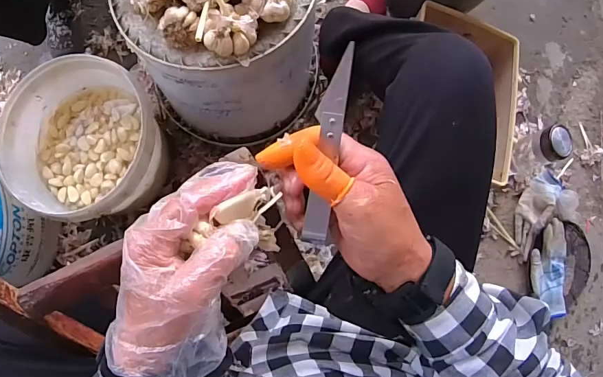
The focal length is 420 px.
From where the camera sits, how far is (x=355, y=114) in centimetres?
83.0

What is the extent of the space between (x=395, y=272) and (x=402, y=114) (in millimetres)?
204

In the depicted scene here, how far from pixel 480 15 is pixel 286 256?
0.82m

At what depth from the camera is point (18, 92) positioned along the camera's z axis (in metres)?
0.55

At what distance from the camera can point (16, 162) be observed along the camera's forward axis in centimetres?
57.2

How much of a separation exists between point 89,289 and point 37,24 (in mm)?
603

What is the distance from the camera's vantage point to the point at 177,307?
233 mm

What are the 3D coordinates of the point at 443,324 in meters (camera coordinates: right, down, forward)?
(0.112, 0.103, 0.301)

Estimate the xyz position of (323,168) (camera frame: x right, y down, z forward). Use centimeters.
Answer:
(1.4, -1.3, 27.4)

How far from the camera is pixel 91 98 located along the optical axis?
0.67 m

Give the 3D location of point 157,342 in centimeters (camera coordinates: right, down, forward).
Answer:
(-8.6, 9.9, 24.5)

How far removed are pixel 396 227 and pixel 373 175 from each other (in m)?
0.04

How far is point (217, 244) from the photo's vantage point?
0.25 metres

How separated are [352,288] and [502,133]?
55.5 centimetres

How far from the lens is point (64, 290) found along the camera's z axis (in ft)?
1.05

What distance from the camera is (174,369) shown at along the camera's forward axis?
9.94 inches

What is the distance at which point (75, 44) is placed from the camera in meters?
0.78
